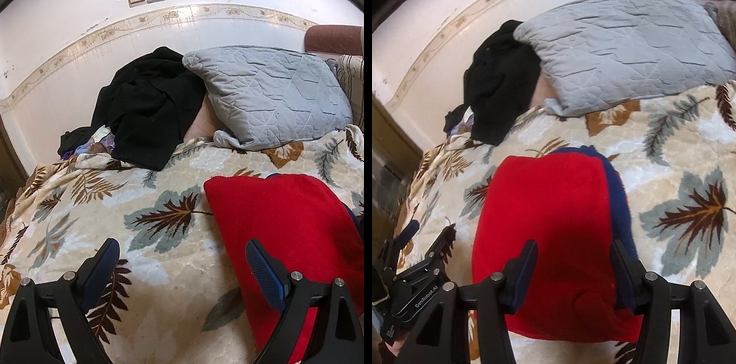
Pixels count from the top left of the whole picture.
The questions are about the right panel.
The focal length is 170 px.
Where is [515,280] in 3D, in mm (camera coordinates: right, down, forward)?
(-21, 48, 74)

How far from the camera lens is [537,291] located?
0.13 metres

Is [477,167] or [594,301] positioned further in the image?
[477,167]

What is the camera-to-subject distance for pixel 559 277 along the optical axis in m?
0.13

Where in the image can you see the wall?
(409, 42)

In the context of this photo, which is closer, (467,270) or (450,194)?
(467,270)

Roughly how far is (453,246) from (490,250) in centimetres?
19.3

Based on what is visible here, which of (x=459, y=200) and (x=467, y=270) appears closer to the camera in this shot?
(x=467, y=270)

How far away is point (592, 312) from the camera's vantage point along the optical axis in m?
0.10

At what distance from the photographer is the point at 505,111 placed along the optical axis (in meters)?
0.47

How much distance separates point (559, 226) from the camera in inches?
6.64

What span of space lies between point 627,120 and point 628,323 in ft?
1.05

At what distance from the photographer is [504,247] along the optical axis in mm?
172

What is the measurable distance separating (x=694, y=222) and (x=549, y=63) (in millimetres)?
406

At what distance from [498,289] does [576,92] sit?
0.35m

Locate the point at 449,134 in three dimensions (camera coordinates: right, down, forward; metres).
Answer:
(-0.537, -0.249, 0.740)

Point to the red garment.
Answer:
[546, 213]

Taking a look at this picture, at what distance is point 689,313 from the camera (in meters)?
0.04

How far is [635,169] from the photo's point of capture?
0.756 feet
